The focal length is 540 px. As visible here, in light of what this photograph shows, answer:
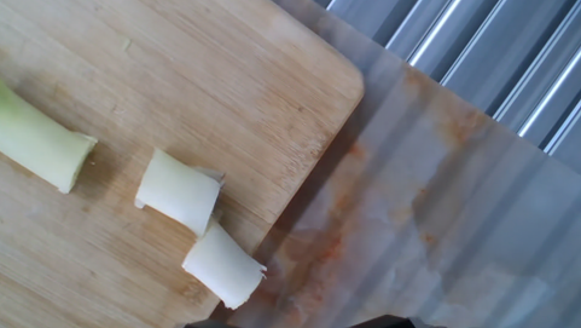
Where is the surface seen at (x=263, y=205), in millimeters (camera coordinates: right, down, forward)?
(-14, 22, 298)

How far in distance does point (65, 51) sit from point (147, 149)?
0.062 metres

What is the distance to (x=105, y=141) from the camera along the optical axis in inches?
11.24

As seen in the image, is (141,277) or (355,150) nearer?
(141,277)

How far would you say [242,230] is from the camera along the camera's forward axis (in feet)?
0.981

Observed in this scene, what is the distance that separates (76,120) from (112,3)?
6.2cm

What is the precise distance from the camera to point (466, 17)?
31.4cm

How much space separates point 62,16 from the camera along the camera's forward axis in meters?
0.276

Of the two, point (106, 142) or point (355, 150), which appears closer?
point (106, 142)

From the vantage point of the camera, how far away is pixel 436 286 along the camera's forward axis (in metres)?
0.333

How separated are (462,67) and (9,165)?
252mm

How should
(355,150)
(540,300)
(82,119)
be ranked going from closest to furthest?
(82,119) < (355,150) < (540,300)

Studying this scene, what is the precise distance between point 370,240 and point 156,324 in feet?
0.428

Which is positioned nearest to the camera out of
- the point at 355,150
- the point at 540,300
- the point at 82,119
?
the point at 82,119

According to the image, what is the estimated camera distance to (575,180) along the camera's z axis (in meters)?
0.332

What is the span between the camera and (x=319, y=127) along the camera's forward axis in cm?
29.4

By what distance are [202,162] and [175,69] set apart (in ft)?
0.164

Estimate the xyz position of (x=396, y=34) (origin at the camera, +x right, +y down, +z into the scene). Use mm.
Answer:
(61, -74, 312)

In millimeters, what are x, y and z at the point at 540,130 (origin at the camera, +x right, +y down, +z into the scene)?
(151, -20, 327)

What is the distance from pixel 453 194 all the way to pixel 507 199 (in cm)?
3.5

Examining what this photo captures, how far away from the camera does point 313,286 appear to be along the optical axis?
1.069 feet

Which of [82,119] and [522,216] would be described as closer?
[82,119]

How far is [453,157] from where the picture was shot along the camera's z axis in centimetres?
32.3
